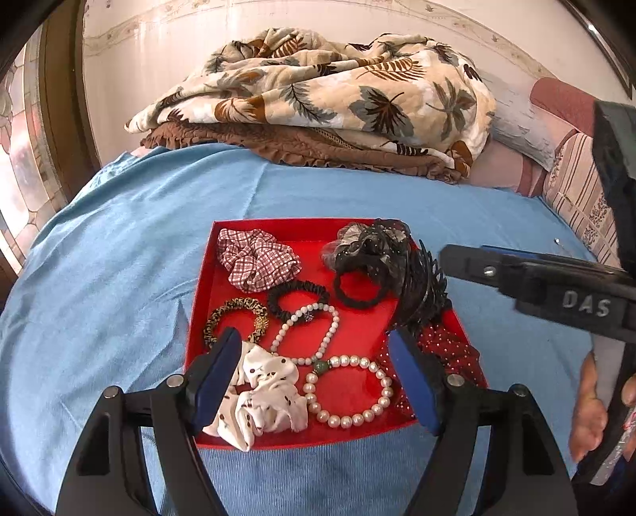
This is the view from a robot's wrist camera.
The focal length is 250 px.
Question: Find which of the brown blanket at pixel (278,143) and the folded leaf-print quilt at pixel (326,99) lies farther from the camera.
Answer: the brown blanket

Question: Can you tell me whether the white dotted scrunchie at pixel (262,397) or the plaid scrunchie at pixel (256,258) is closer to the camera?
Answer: the white dotted scrunchie

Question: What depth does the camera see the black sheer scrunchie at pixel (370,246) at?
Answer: about 23.8 cm

